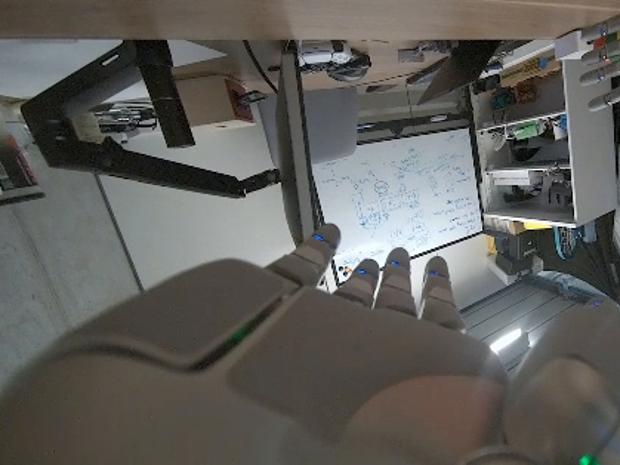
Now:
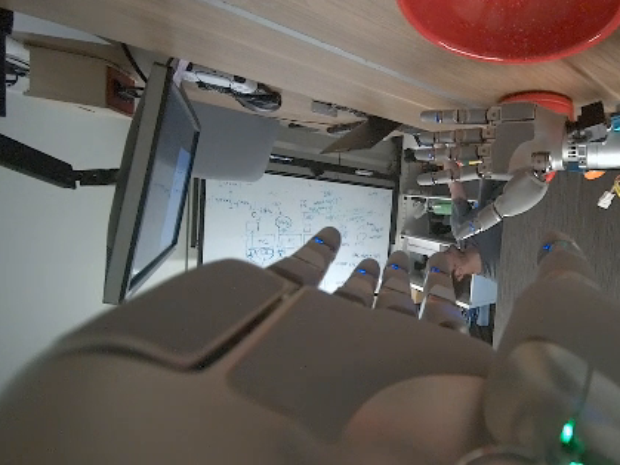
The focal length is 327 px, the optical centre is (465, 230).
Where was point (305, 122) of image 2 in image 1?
[386, 79]
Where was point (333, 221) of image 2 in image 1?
[422, 175]
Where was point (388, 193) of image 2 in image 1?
[464, 132]
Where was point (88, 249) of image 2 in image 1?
[245, 248]
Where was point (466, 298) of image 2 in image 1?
[569, 218]
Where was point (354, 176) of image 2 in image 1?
[430, 125]
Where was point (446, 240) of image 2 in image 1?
[533, 165]
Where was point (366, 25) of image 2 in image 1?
out of view
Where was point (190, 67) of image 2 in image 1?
[301, 49]
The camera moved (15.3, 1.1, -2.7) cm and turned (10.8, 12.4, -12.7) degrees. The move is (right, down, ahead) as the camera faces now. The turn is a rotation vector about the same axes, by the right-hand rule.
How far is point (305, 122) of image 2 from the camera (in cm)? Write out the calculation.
In image 1: (386, 79)
Lens distortion: small, but non-square pixels can throw off triangulation
Estimated depth ≈ 128.9 cm
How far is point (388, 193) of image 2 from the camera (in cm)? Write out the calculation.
In image 1: (464, 132)
Lens distortion: small, but non-square pixels can throw off triangulation
Estimated depth ≈ 254.7 cm
